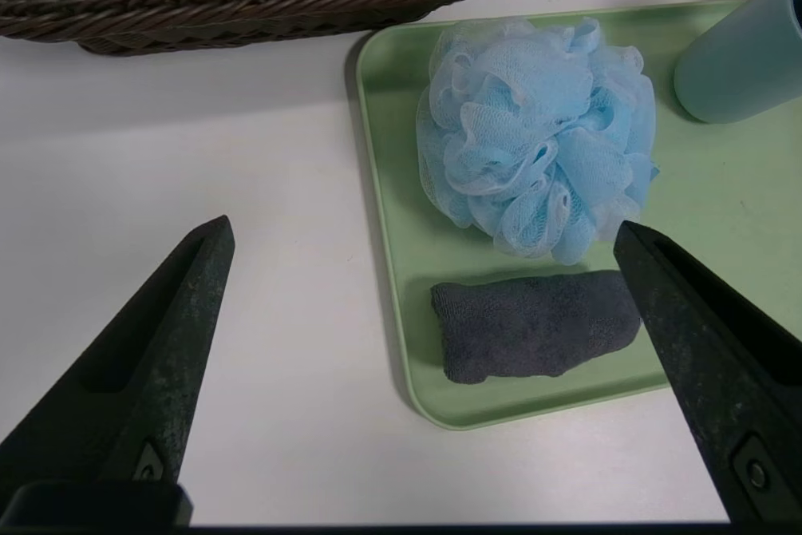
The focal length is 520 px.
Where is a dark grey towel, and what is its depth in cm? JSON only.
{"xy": [528, 326], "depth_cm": 29.1}
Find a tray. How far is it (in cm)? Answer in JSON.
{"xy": [769, 202], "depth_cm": 37.9}
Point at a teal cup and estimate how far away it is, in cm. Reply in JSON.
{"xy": [740, 81], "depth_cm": 32.0}
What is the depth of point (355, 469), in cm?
31.9
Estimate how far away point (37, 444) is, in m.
0.06
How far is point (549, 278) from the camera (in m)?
0.32
